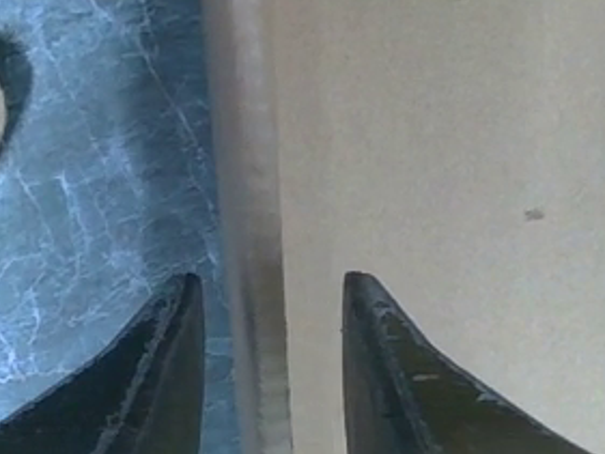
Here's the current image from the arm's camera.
### More than 31cm between the camera and the spot at pixel column 463, row 112?
no

### In this photo, does the spot at pixel column 399, row 201 lie less than 50cm from the point the shot was taken from?
yes

### How far is the spot at pixel column 67, row 69 away from the spot at pixel column 214, row 371? Reply in plain English.
approx 7.4cm

### Out of the spot at pixel column 502, row 201 and the spot at pixel column 181, row 304, which one is the farther away? Reply in plain English.
Farther: the spot at pixel column 502, row 201

### Compute the norm of the vector from the spot at pixel column 485, row 63 to the spot at pixel column 399, row 201. Reply in plain English.
Close to 3.4cm.

